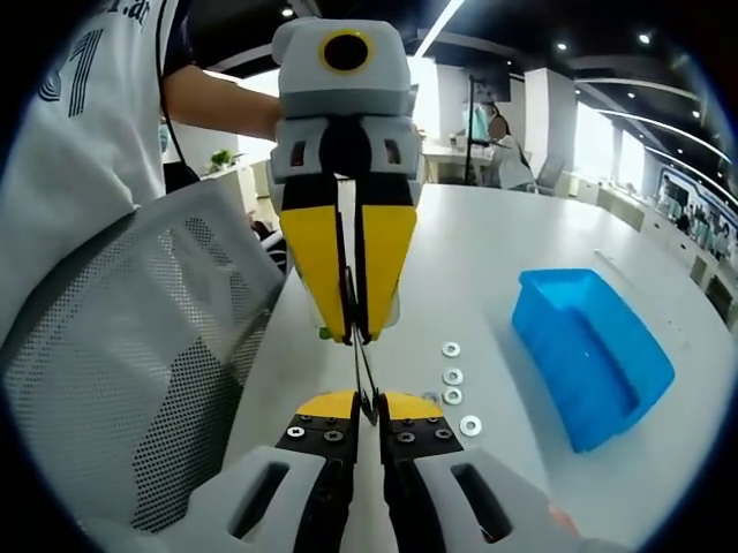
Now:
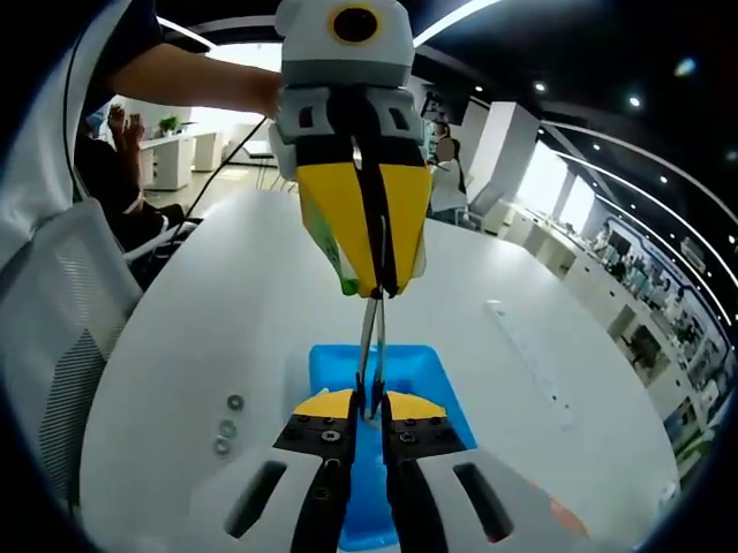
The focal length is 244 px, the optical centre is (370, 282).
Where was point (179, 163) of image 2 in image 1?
[242, 191]
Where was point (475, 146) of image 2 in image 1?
[524, 121]
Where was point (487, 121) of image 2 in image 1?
[526, 93]
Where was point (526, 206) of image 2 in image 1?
[586, 173]
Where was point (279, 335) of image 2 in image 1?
[461, 287]
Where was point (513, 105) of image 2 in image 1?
[545, 71]
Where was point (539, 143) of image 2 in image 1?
[579, 104]
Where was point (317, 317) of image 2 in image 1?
[484, 269]
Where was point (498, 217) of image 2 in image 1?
[565, 188]
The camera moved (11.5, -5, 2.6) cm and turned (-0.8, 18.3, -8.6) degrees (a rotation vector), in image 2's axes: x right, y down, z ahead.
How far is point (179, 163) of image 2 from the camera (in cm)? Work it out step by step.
In image 1: (242, 191)
Lens distortion: too large to triangulate
Depth by eye ≈ 205.0 cm
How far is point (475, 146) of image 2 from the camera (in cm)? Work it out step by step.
In image 1: (524, 121)
Lens distortion: too large to triangulate
Depth by eye ≈ 352.8 cm
